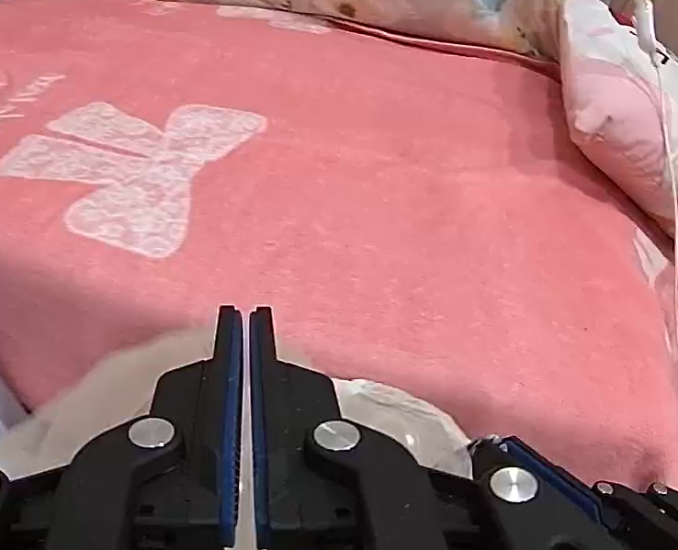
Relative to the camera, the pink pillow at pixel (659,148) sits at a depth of 22.4 inches.
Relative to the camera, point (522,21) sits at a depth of 33.7 inches.
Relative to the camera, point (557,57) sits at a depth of 34.6 inches.
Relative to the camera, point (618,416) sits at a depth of 16.2 inches.
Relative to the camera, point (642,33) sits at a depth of 21.3 inches.
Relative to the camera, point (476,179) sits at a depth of 23.9 inches.
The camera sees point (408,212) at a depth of 21.5 inches.
